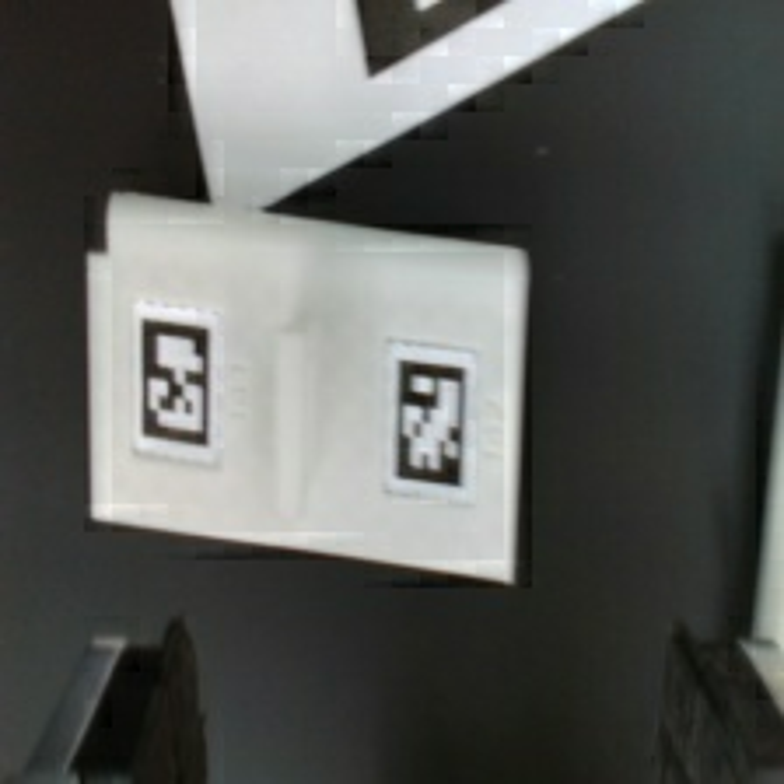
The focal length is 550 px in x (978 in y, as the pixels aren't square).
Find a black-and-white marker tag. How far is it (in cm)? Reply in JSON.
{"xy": [176, 348], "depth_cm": 15.9}
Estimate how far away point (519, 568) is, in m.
0.173
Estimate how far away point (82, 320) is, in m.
0.172
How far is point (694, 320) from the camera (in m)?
0.164
